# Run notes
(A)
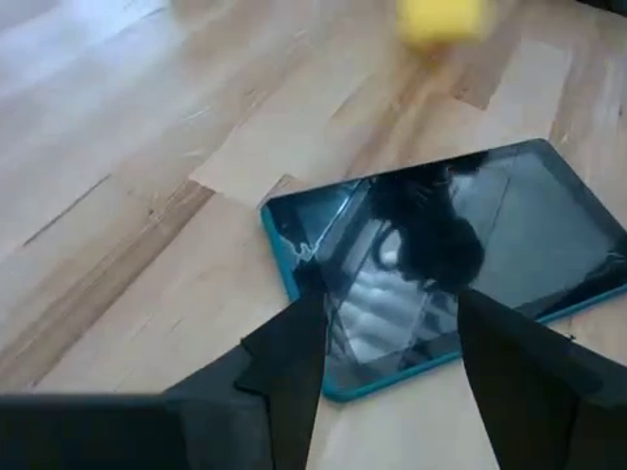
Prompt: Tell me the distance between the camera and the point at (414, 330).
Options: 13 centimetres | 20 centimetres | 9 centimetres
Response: 20 centimetres

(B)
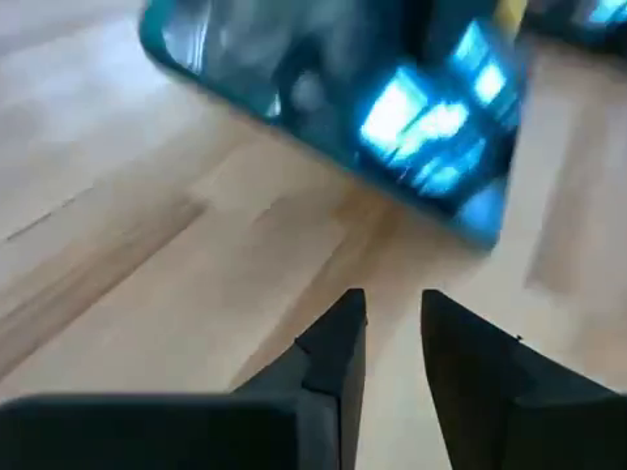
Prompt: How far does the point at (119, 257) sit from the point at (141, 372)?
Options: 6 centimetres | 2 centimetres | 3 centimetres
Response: 6 centimetres

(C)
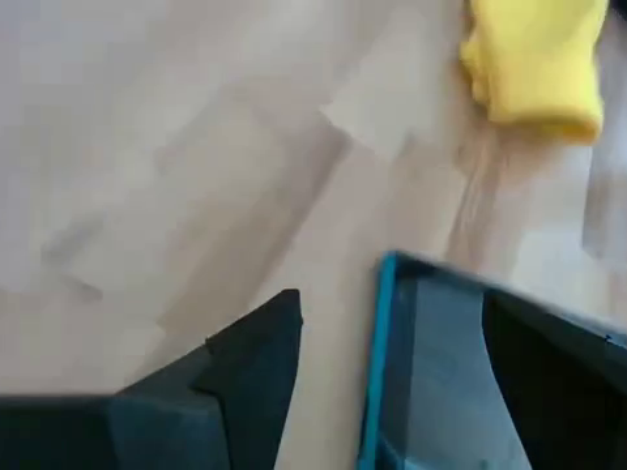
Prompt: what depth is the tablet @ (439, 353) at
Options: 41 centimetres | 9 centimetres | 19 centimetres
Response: 19 centimetres

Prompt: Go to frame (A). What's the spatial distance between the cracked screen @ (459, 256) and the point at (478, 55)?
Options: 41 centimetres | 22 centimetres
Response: 22 centimetres

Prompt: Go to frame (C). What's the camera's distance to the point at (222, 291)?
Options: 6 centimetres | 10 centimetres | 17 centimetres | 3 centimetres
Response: 17 centimetres

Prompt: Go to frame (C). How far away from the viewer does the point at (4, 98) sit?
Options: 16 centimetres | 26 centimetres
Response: 16 centimetres

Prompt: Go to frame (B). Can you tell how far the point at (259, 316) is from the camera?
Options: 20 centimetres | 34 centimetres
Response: 20 centimetres

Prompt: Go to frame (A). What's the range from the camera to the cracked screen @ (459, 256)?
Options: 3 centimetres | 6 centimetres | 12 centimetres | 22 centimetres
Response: 22 centimetres

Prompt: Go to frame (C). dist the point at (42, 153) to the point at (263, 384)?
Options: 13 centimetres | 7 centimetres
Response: 13 centimetres

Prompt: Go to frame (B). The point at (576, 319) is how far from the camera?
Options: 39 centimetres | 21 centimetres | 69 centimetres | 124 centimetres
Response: 21 centimetres

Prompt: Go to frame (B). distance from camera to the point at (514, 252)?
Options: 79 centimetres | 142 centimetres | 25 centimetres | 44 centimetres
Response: 25 centimetres

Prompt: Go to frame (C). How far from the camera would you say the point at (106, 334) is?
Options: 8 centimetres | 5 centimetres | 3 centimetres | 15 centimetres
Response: 15 centimetres

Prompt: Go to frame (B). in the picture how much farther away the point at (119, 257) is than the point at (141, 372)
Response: 4 centimetres.

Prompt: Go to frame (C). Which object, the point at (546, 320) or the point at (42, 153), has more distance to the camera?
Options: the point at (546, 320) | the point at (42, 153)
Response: the point at (42, 153)

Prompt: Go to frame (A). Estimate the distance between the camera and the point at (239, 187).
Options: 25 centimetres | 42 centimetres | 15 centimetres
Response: 25 centimetres

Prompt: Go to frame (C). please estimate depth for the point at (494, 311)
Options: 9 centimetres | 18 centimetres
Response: 9 centimetres

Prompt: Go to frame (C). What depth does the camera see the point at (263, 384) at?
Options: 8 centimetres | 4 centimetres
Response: 8 centimetres

